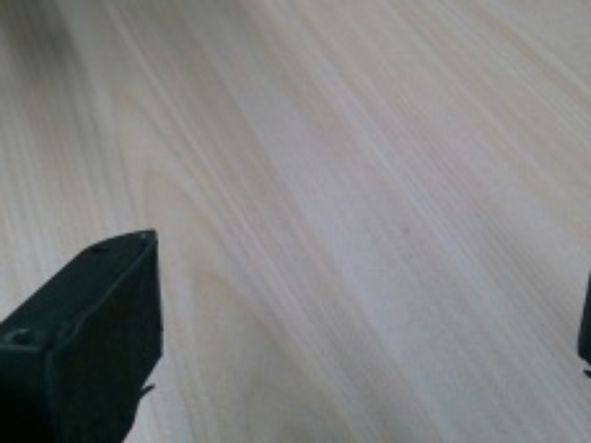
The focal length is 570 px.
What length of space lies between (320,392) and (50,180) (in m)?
0.114

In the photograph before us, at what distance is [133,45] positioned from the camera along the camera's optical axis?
22.6cm

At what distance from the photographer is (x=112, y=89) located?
21.3cm

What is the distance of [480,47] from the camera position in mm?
223

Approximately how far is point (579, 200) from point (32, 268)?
0.175 m

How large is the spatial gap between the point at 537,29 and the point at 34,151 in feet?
0.658

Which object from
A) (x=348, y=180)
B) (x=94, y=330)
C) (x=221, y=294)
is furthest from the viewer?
(x=348, y=180)

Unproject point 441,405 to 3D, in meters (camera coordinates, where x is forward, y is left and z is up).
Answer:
(0.148, -0.039, -0.049)

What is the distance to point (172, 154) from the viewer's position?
19.6 centimetres

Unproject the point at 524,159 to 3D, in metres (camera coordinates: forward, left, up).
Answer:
(0.192, -0.079, 0.022)

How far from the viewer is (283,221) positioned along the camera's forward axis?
180 mm

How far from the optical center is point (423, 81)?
0.213 m

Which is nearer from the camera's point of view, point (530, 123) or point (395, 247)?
point (395, 247)

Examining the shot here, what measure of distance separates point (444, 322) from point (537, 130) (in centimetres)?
8.5

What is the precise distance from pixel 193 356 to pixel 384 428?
55 mm

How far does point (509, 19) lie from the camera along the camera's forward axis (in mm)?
233

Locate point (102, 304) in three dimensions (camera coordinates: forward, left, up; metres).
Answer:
(0.077, 0.026, -0.011)

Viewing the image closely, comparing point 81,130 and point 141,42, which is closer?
point 81,130

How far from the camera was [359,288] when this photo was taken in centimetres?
16.7

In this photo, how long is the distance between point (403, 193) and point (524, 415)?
76 millimetres

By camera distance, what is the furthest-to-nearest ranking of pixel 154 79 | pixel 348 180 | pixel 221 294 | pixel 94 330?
pixel 154 79 > pixel 348 180 > pixel 221 294 > pixel 94 330

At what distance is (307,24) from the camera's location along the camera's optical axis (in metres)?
0.232

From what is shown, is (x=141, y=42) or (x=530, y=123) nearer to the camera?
(x=530, y=123)
